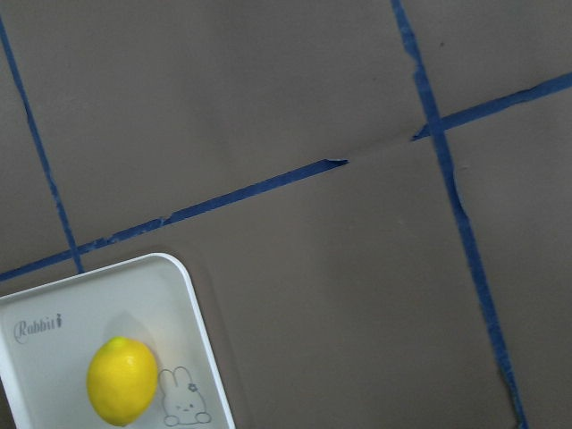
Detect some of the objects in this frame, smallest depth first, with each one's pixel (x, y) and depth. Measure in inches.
1. yellow lemon: [121, 382]; 15.2 in
2. white rabbit tray: [51, 333]; 19.3 in

